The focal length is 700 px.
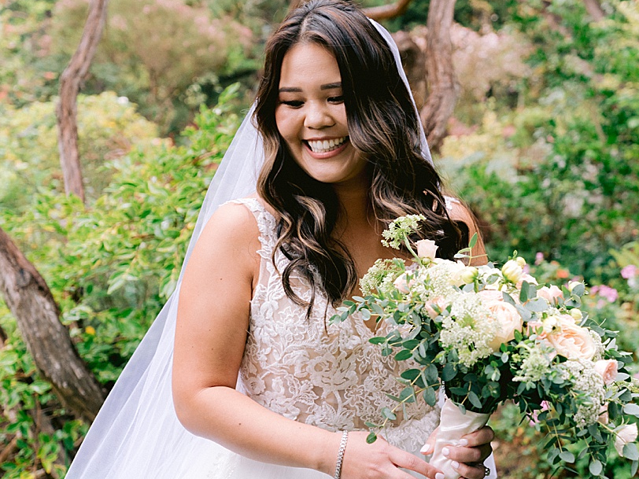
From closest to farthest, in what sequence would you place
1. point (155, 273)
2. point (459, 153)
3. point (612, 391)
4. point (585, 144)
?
point (612, 391) < point (155, 273) < point (585, 144) < point (459, 153)

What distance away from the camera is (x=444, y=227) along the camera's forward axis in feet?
6.11

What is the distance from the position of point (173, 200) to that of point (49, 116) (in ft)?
10.3

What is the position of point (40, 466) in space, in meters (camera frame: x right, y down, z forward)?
(-1.31, 1.07, 3.37)

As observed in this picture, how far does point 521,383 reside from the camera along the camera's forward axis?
4.11 feet

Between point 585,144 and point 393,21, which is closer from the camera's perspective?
point 585,144

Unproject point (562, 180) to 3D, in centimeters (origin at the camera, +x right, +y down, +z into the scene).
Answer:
(179, -44, 503)

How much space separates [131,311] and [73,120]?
1.34 meters

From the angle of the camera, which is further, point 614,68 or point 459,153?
point 459,153

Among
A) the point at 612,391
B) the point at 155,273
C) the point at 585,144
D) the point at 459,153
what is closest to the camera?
the point at 612,391

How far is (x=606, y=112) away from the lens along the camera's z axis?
199 inches

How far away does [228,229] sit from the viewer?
1.64 metres

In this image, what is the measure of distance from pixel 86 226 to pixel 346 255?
1604 millimetres

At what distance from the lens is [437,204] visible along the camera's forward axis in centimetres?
192

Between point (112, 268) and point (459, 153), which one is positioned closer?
point (112, 268)

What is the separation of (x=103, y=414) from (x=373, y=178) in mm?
1050

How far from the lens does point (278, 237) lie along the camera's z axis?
1.70 metres

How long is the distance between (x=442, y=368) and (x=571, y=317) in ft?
0.92

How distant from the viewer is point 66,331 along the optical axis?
300 centimetres

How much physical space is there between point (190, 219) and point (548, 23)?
5339 mm

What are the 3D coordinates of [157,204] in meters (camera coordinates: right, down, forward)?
(-0.65, -0.14, 2.87)

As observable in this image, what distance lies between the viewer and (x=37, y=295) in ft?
9.74

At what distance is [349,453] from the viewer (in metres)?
1.45
